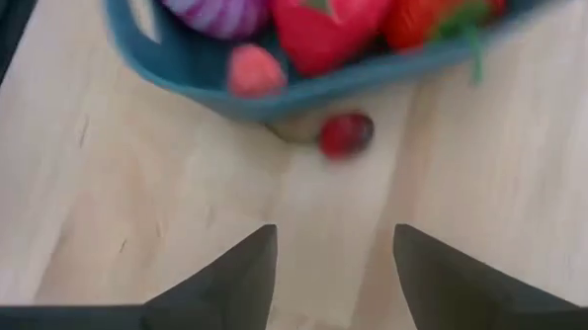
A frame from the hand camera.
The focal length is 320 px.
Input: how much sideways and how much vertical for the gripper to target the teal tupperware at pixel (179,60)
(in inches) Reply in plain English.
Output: 2.5 inches to the left and 2.2 inches up.
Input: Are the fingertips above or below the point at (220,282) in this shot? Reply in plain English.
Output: In the shot, the fingertips are above the point at (220,282).
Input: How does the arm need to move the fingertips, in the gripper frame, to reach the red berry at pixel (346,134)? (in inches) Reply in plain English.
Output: Approximately 0.2 inches to the right, 1.1 inches up and 1.3 inches forward.
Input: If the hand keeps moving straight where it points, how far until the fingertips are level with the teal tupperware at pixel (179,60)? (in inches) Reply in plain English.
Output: 1.6 inches more.
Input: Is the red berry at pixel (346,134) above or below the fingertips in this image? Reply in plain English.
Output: In the image, the red berry at pixel (346,134) is above the fingertips.
